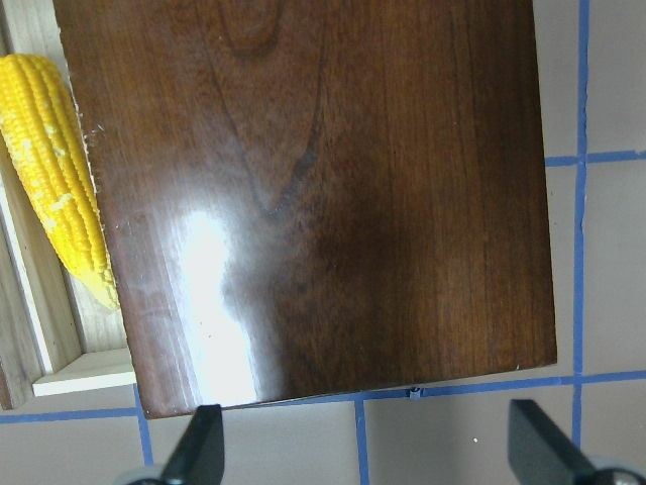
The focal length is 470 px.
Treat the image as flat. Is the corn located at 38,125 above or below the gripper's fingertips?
above
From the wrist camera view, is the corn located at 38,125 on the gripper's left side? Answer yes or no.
yes
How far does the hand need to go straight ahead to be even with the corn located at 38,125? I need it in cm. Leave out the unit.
15.4
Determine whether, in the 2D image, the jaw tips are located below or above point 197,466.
above
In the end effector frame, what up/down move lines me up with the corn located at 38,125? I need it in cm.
11.7 up
